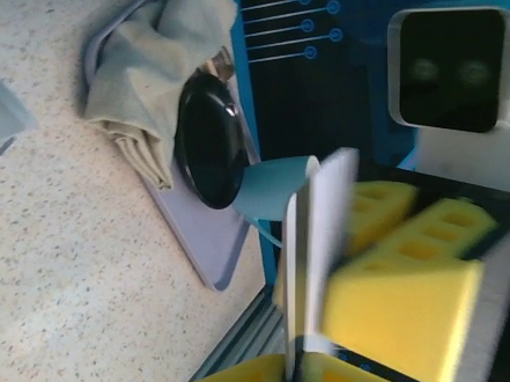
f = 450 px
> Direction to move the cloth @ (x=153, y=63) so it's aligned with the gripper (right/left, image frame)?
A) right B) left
A)
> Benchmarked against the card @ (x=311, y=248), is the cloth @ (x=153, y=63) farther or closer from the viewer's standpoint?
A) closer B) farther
B)
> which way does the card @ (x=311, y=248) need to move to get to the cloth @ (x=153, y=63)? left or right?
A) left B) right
A)
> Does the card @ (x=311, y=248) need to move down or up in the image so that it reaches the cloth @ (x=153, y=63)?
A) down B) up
B)
